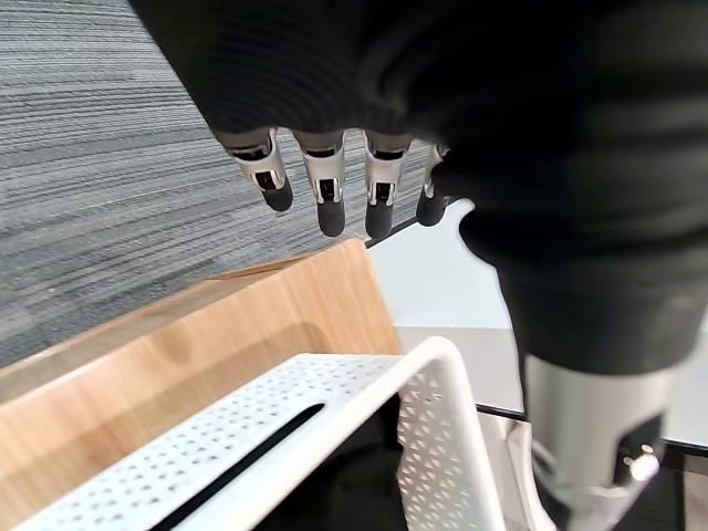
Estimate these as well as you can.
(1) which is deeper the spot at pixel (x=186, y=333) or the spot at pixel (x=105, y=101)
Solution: The spot at pixel (x=105, y=101)
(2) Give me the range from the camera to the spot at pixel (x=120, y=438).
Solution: 8.5 inches
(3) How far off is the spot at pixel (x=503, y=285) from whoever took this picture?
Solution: 3.3 inches
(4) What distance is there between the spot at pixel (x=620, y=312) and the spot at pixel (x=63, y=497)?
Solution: 10.5 inches
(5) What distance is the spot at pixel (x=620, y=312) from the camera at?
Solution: 2.7 inches
